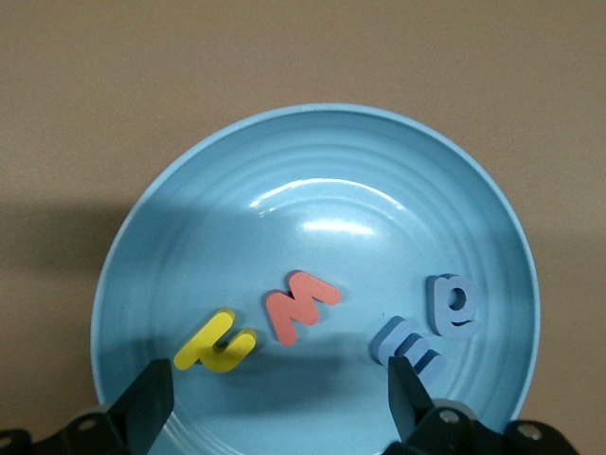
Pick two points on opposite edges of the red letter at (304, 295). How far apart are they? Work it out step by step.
True size ≈ 3.1 cm
Edges: (273, 325), (322, 280)
Apparent size = √((322 - 273)² + (325 - 280)²) = 67 px
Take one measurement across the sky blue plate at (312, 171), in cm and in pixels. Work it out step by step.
True size ≈ 18.9 cm
Edges: (99, 279), (537, 279)
Apparent size = 537 - 99 = 438 px
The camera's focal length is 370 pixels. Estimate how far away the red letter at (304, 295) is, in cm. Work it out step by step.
Depth = focal length · true size / apparent size = 370 · 3.1 / 67 = 17.1 cm
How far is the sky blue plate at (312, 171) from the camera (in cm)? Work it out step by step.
Depth = focal length · true size / apparent size = 370 · 18.9 / 438 = 16.0 cm
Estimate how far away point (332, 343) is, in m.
0.179
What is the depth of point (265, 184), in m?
0.166
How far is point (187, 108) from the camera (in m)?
0.167
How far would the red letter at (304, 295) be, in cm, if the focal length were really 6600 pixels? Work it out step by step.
Depth = focal length · true size / apparent size = 6600 · 3.1 / 67 = 305.4 cm
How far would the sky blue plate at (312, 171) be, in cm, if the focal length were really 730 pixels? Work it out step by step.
Depth = focal length · true size / apparent size = 730 · 18.9 / 438 = 31.5 cm
